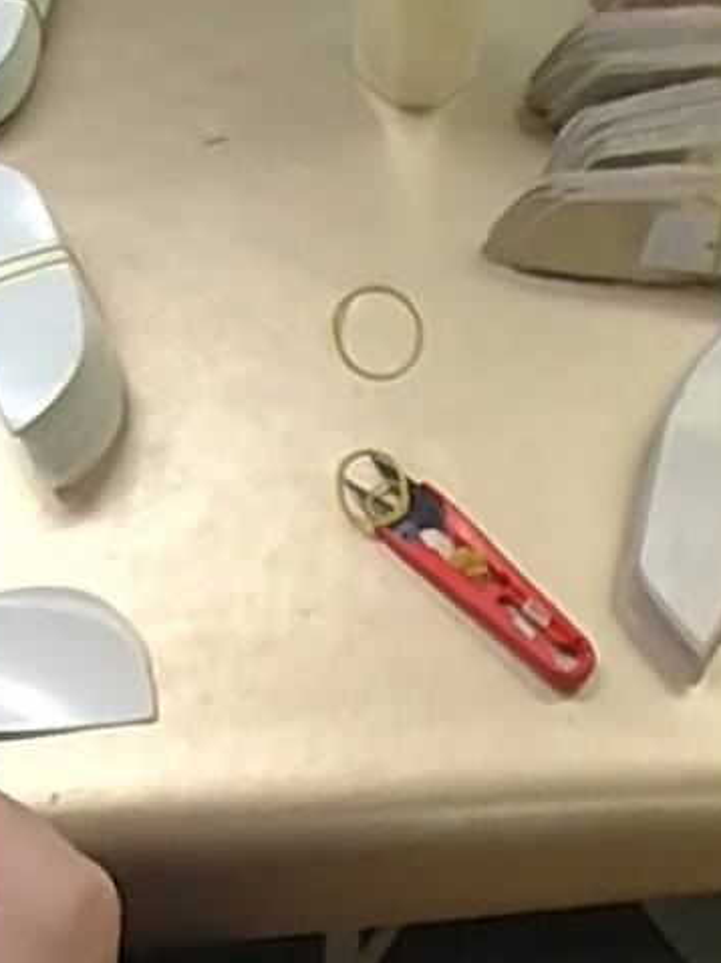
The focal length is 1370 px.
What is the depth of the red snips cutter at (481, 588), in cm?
52.8
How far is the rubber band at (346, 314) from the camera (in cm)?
59.1
